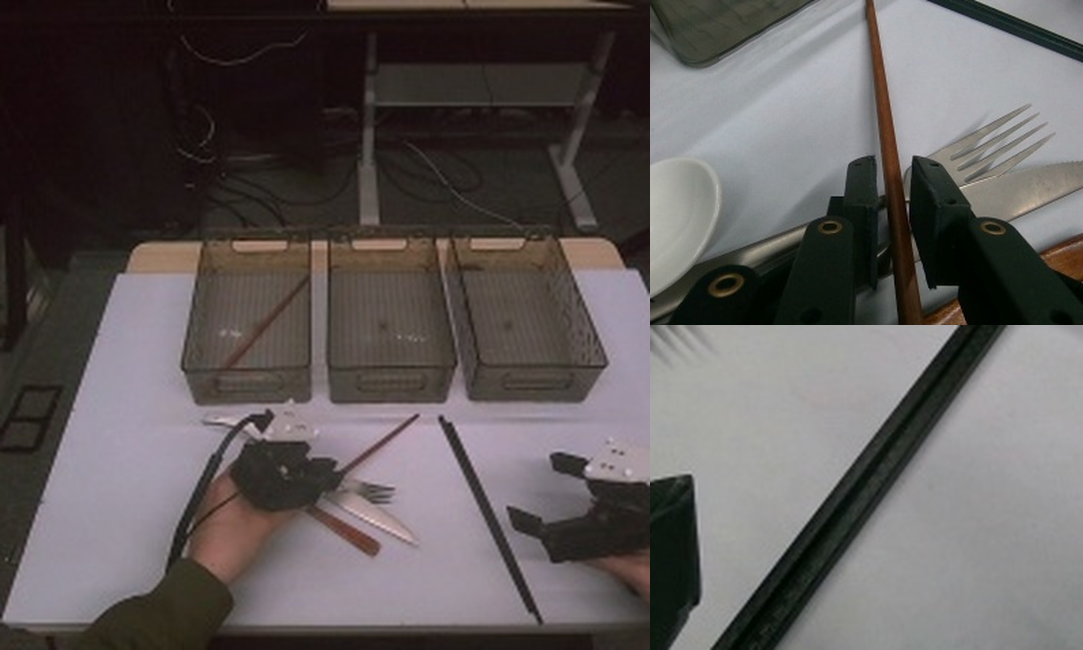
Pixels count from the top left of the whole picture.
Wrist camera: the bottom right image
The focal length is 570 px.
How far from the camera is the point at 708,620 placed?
0.139 metres

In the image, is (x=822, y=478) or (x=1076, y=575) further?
(x=822, y=478)

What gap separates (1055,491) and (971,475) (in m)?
0.022

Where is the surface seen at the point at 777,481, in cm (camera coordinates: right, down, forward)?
(-2.5, -0.2, 16.2)

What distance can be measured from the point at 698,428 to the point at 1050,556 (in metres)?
0.111

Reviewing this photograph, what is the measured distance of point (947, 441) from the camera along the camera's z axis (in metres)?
0.163

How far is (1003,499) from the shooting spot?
0.149 metres

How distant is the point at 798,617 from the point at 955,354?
9.5 cm

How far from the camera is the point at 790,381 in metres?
0.187

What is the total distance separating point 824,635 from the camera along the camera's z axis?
133 mm

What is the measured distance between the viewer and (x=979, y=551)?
0.461 ft

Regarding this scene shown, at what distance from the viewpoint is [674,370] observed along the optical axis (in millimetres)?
197

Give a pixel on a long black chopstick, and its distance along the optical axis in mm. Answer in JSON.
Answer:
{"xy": [853, 496], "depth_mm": 154}

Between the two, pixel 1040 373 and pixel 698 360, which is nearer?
pixel 1040 373

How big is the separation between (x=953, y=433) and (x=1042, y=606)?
57 mm

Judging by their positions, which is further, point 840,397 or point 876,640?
point 840,397

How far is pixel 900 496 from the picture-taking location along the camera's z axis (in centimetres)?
15.4

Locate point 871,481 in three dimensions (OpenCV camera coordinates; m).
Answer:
(0.002, -0.002, 0.156)
